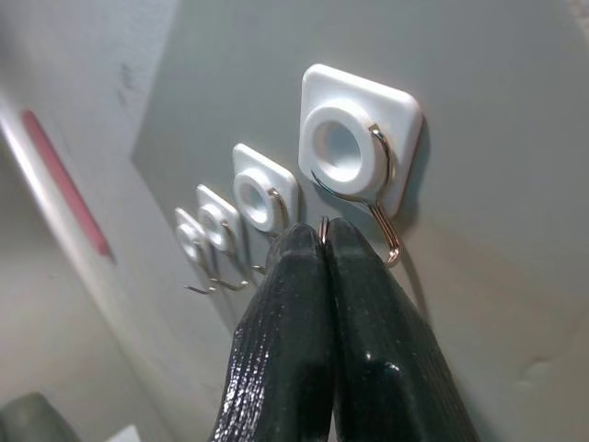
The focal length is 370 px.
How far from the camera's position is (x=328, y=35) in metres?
0.106

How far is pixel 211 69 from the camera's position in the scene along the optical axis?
163 mm

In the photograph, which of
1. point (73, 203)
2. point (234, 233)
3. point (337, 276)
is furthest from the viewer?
point (73, 203)

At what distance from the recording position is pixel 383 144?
0.103m

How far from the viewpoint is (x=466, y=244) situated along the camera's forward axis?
0.327 ft

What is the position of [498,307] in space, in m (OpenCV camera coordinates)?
(0.055, 0.024, 0.101)

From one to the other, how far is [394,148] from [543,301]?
52 millimetres

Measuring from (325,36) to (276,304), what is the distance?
0.079 m

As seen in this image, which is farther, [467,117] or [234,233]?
[234,233]

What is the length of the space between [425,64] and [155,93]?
0.180 metres

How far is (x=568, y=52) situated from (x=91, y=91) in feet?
1.137

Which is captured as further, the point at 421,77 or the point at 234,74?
the point at 234,74

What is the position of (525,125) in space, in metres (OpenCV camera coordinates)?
(0.048, -0.019, 0.077)

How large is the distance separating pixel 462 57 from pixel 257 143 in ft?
0.304

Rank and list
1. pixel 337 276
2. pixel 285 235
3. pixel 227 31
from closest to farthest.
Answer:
pixel 337 276 → pixel 285 235 → pixel 227 31

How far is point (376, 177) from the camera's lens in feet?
0.354

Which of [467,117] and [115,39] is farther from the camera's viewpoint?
[115,39]

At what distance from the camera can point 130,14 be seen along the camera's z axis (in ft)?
0.673

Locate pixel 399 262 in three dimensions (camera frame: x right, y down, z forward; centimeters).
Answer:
(3.4, 1.4, 12.1)

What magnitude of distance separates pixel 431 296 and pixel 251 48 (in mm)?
105

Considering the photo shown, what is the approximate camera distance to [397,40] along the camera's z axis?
9.0cm

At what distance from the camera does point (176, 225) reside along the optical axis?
306 mm

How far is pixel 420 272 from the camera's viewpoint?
116 mm
